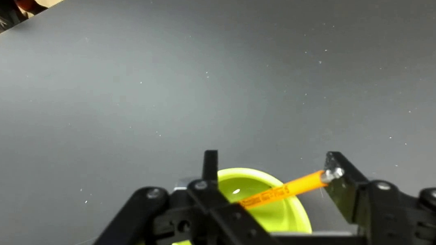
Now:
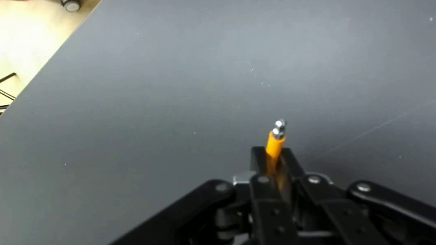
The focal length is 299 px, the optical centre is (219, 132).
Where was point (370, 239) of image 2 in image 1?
on the gripper
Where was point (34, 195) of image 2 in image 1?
out of view
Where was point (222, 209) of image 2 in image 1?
on the gripper
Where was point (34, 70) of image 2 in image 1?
out of view
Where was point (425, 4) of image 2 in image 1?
[80, 181]
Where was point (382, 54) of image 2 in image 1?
[52, 208]
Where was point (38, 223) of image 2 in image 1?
out of view
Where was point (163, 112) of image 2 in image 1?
out of view
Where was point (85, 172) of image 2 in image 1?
out of view
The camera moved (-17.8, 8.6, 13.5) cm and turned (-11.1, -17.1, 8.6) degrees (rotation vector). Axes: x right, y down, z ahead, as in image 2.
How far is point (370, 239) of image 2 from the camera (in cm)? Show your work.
Same point in image 1: it moves with the camera, so can't triangulate
Depth by eye ≈ 8.4 cm
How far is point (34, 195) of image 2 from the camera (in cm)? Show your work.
Same point in image 1: out of view, so can't triangulate
Depth by eye ≈ 39.1 cm
